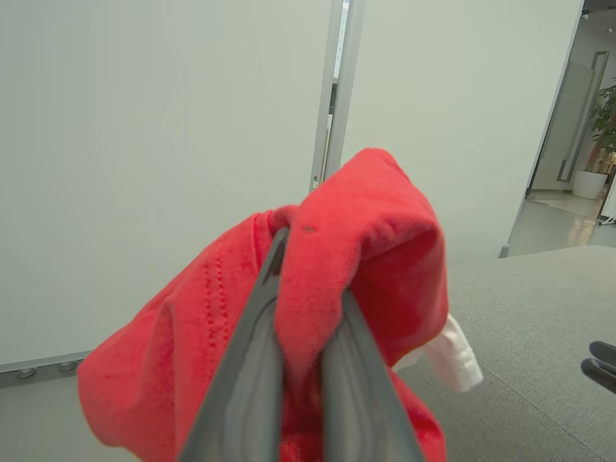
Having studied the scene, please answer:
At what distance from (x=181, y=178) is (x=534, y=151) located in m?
1.34

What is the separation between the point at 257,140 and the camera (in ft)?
2.36

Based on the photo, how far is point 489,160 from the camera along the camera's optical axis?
45.51 inches

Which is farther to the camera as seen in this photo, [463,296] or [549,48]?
[549,48]

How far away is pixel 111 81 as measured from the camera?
0.54 meters

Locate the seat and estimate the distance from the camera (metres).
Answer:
(555, 308), 0.582 metres

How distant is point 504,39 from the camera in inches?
38.97

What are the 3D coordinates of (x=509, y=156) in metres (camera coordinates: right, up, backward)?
(0.767, 0.287, -1.208)

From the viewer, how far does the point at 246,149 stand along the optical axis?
0.71m

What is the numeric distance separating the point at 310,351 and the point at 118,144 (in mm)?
669

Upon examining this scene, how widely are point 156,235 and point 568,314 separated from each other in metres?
0.82

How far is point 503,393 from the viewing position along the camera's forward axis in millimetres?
436

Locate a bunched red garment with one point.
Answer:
(367, 211)

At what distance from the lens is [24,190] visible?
53.4 centimetres

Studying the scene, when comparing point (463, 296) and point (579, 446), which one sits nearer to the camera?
point (579, 446)

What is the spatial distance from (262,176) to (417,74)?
1.740 feet

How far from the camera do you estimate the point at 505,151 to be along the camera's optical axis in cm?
118.6

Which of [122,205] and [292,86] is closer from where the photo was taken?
[122,205]

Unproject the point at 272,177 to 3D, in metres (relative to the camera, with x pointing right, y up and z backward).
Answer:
(-0.088, 0.135, -0.771)
